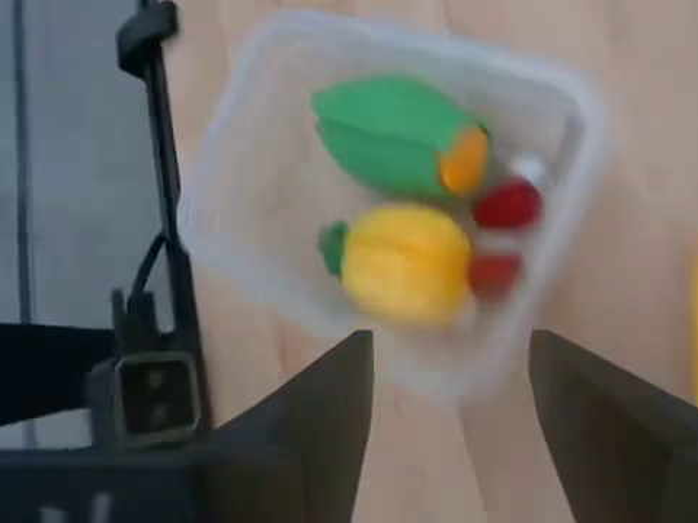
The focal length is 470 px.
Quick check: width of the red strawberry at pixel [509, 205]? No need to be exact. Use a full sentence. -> The estimated width of the red strawberry at pixel [509, 205] is 2 centimetres.
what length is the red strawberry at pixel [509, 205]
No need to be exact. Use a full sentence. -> The span of the red strawberry at pixel [509, 205] along its longest direction is 3 centimetres.
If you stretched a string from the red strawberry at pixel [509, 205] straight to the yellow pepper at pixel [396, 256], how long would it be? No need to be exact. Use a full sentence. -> From the red strawberry at pixel [509, 205] to the yellow pepper at pixel [396, 256] it is 5 centimetres.
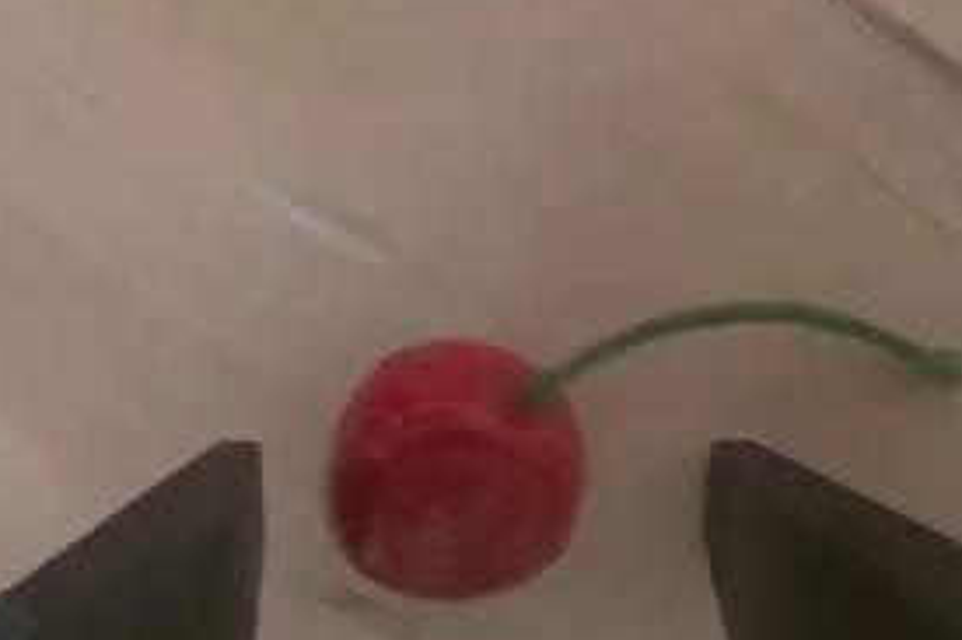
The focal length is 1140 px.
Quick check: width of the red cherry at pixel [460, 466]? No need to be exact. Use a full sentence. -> The estimated width of the red cherry at pixel [460, 466] is 2 centimetres.
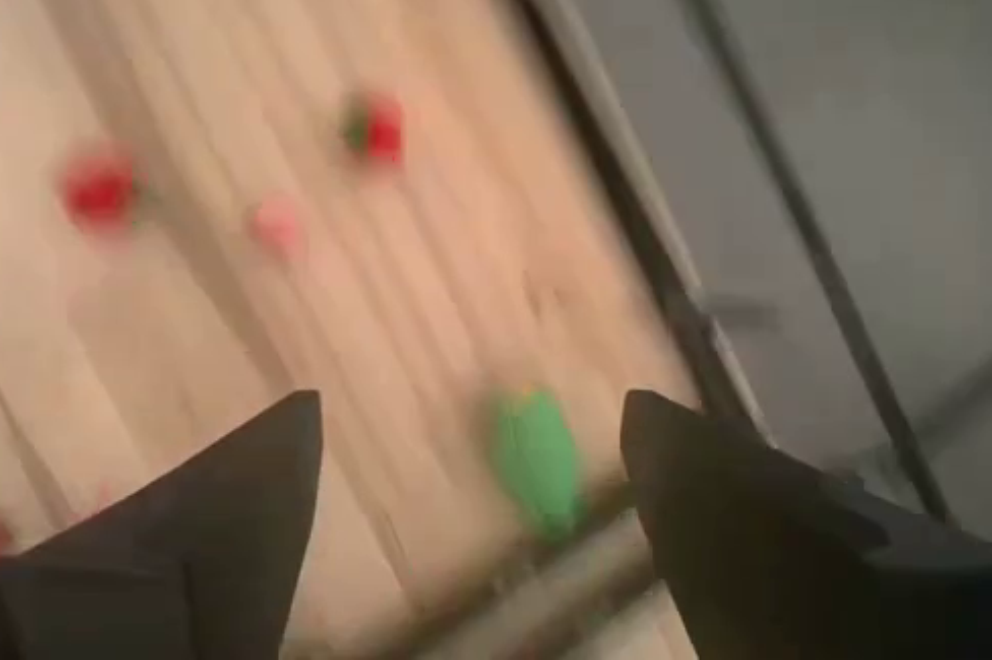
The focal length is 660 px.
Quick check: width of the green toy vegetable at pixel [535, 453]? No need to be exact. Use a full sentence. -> The estimated width of the green toy vegetable at pixel [535, 453] is 6 centimetres.
